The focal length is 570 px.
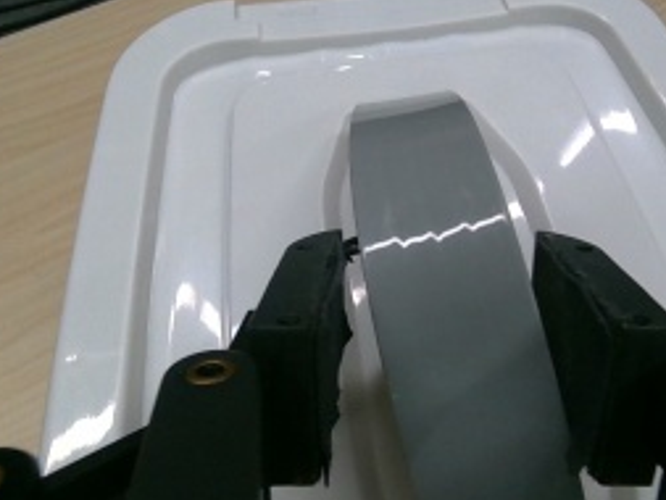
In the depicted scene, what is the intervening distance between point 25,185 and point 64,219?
3.9cm

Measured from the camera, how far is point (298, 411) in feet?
0.27

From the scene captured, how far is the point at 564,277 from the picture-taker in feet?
0.29

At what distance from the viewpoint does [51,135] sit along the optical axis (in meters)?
0.36

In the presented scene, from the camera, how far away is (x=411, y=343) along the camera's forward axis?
0.306ft

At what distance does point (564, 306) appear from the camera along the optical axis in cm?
8.9

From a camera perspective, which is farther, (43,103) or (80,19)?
(80,19)

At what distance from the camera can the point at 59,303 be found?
291mm

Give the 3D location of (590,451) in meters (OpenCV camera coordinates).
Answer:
(0.037, 0.029, 0.078)

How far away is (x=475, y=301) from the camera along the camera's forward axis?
9.5 cm

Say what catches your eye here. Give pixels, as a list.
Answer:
- grey handle [427,201]

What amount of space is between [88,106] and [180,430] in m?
0.35

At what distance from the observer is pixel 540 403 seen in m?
0.09

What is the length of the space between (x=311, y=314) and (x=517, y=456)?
39 millimetres

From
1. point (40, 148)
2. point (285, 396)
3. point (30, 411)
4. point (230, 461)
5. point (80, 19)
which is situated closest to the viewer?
point (230, 461)

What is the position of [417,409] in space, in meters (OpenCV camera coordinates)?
(0.014, 0.025, 0.090)

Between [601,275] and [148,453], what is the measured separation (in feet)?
0.23

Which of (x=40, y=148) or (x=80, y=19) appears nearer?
(x=40, y=148)
